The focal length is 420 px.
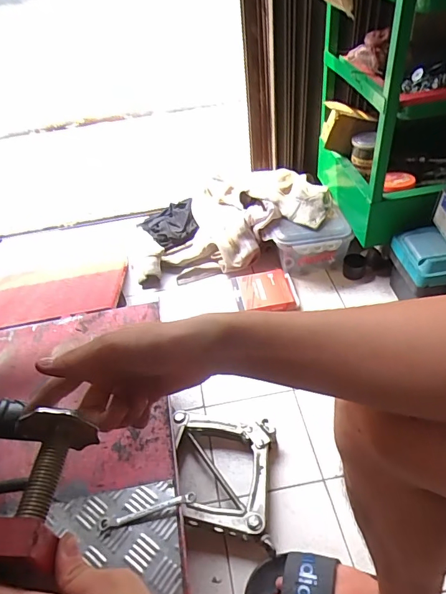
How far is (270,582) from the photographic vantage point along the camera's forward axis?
0.656 metres

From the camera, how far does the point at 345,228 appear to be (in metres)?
1.081

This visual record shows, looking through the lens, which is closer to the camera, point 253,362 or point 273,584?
point 253,362

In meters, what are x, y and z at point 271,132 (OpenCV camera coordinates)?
(0.157, -0.536, 1.377)

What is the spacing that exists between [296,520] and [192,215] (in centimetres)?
85.2

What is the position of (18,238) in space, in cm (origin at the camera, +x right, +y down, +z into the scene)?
(-63.1, -18.2, 131.0)

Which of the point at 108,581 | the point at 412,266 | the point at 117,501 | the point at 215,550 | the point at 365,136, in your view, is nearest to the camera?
the point at 108,581

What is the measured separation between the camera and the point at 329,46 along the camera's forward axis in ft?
3.281

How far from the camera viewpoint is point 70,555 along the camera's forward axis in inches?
10.20

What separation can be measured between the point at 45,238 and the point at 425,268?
1.085m

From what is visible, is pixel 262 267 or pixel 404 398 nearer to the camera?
pixel 404 398

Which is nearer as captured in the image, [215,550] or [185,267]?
[215,550]

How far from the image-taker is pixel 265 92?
1234 millimetres

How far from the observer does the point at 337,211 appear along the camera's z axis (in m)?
1.121

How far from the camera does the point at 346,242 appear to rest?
3.549 ft

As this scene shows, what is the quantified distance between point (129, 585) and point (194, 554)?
527mm

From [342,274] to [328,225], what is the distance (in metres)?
0.150

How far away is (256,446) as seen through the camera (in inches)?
31.08

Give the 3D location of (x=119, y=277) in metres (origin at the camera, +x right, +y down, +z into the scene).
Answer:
(-0.265, -0.050, 1.082)

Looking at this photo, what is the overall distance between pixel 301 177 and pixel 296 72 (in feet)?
1.016

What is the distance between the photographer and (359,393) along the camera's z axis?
300 millimetres

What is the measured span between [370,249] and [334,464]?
0.561 m

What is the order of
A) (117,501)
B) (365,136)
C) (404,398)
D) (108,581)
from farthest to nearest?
(365,136)
(117,501)
(404,398)
(108,581)
